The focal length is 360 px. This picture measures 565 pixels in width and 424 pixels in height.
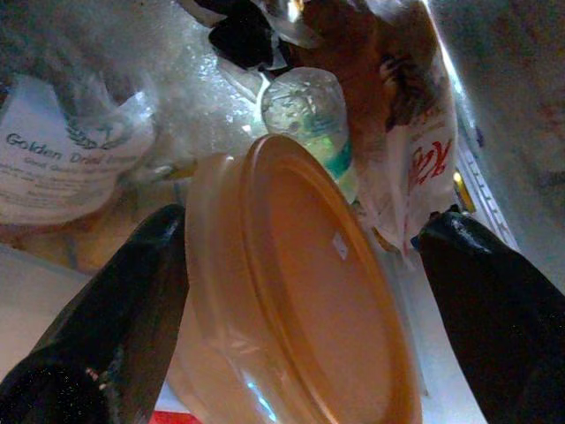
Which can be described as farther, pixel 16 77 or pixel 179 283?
pixel 16 77

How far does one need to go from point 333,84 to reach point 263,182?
14.3 cm

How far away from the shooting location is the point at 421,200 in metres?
0.36

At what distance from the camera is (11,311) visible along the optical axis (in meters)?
0.09

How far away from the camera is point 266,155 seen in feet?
0.40

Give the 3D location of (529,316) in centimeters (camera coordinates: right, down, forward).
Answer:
(4.2, 1.8, 6.0)

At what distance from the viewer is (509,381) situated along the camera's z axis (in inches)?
2.54

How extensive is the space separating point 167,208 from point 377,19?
0.770 feet

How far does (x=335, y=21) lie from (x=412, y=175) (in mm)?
144

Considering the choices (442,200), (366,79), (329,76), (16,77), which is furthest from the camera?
(442,200)

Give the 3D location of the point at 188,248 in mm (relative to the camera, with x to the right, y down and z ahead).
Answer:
(-23, 9, 84)

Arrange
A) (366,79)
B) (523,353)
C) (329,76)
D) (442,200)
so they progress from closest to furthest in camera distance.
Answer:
1. (523,353)
2. (329,76)
3. (366,79)
4. (442,200)

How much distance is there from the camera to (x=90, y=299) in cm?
6.2

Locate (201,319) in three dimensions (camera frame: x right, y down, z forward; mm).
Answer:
(-19, 24, 80)

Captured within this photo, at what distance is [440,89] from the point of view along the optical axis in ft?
1.02

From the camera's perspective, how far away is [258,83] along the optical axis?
0.795ft

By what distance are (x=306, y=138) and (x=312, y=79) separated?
37 mm

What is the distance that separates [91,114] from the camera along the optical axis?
0.549 ft

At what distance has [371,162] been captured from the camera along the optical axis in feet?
0.97

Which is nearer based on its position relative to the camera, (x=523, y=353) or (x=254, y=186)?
(x=523, y=353)

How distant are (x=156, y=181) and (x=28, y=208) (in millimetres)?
114

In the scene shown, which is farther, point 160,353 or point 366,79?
point 366,79

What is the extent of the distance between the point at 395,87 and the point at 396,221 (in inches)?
4.49
